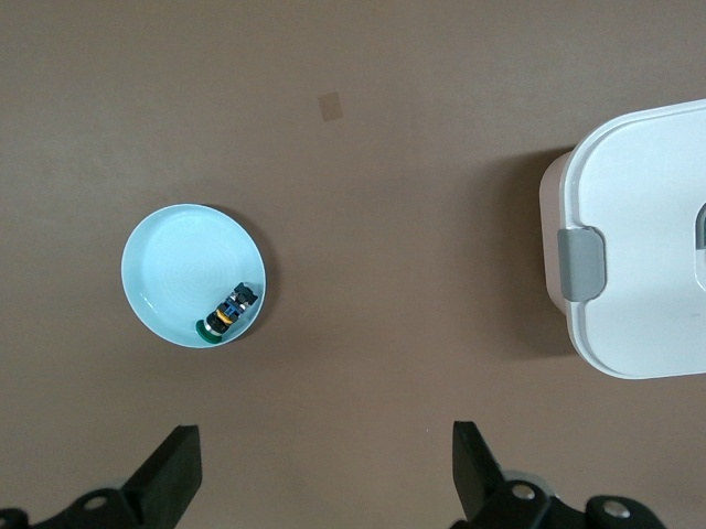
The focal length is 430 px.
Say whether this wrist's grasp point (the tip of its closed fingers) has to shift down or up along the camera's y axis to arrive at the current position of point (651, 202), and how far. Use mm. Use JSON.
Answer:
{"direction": "up", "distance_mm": 117}

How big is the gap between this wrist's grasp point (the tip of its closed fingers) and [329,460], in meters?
0.475

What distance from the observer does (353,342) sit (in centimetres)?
55.5

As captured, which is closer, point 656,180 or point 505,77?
point 656,180

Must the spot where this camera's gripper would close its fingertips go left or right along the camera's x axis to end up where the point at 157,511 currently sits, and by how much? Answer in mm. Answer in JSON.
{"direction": "left", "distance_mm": 45}

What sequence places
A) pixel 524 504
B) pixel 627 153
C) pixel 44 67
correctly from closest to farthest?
1. pixel 524 504
2. pixel 627 153
3. pixel 44 67

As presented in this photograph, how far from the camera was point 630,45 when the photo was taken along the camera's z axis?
0.465 meters

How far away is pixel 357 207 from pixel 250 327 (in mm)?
210

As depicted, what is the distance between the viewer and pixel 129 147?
0.521 m

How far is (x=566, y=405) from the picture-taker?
1.818ft

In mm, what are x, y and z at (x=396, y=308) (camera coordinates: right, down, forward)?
(51, 49, 542)

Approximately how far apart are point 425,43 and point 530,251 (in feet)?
0.890

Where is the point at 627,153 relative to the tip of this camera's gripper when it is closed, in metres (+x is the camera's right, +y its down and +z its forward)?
(0.228, -0.155, 0.176)

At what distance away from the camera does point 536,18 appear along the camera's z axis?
0.465m

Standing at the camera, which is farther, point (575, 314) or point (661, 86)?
point (661, 86)

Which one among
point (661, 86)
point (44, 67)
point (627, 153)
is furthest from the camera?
point (44, 67)

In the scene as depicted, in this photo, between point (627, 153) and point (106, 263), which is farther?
point (106, 263)

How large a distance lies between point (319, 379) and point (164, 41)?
0.454 metres

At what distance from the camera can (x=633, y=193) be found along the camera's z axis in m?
0.347

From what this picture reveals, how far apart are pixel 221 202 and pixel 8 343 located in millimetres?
369

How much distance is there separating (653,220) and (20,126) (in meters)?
0.698

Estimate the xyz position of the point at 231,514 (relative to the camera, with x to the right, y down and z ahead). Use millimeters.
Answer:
(-183, 359, 620)

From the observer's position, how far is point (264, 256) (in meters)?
0.539

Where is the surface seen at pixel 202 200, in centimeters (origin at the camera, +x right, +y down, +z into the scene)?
(-19.1, -8.6, 52.9)

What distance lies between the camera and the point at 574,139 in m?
0.488

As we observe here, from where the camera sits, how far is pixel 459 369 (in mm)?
553

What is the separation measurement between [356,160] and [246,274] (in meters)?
0.198
